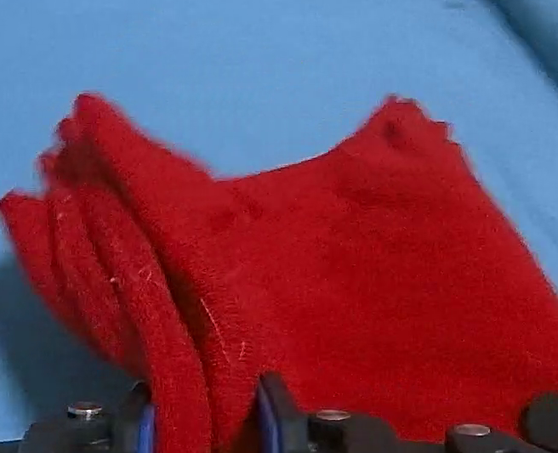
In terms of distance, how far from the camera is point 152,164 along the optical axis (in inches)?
6.89

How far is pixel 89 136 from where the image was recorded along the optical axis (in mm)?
180

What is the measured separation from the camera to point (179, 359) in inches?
5.34

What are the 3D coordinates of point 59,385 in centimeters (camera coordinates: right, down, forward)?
(-8.2, 6.0, 22.2)

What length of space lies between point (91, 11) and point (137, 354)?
1.057ft

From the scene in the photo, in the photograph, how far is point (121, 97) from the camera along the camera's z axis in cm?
35.2

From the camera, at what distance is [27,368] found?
8.68 inches

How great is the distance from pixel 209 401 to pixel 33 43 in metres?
0.288

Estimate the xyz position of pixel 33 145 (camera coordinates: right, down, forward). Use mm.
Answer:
(-121, -41, 294)

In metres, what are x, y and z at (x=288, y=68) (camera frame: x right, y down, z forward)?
(0.009, -0.121, 0.473)

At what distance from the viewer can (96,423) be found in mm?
106

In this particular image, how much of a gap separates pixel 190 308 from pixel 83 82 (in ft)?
0.783

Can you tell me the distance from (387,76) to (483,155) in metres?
0.111

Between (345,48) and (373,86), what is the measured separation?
0.051 metres

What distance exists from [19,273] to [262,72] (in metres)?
0.261

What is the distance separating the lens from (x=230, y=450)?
131 millimetres

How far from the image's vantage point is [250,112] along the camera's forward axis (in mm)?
406

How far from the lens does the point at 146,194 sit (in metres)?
0.165
